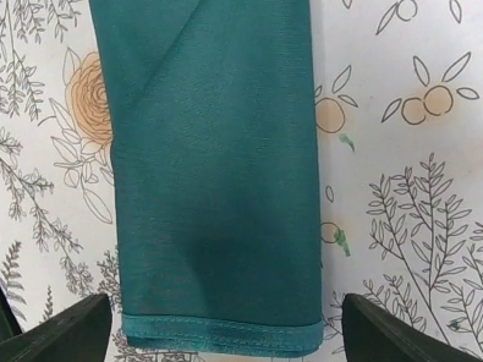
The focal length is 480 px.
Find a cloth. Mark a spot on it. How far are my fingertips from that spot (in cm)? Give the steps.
Where the fingertips would meet: at (224, 305), depth ≈ 14.9 cm
Cloth: at (202, 27), depth ≈ 16.5 cm
Forward = object depth - fingertip depth = 16.5 - 14.9 = 1.6 cm
Right of the fingertips ≈ -0.8 cm
Down from the fingertips ≈ -9.4 cm
Total distance = sqrt(forward^2 + right^2 + down^2) = sqrt(1.6^2 + (-0.8)^2 + (-9.4)^2) = 9.6 cm
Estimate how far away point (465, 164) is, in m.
0.159
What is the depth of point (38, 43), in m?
0.217
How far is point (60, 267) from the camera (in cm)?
24.1
